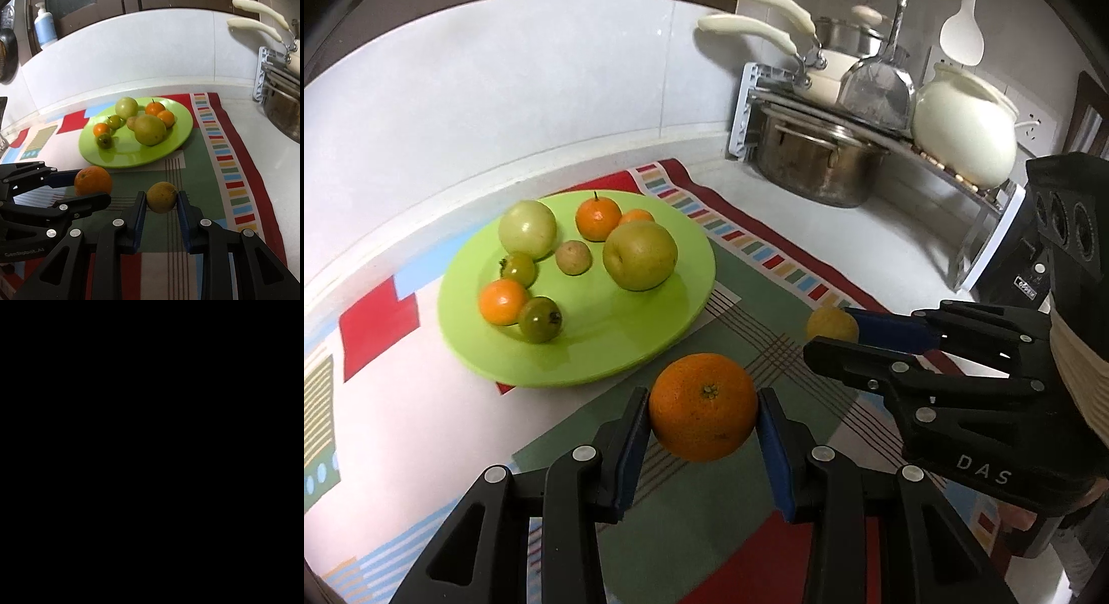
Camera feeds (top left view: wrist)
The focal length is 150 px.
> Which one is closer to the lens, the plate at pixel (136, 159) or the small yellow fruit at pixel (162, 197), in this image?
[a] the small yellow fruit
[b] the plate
a
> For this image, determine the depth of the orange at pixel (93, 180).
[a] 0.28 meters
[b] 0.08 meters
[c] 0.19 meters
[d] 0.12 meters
d
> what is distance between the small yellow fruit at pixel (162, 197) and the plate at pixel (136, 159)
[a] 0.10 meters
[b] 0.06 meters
a
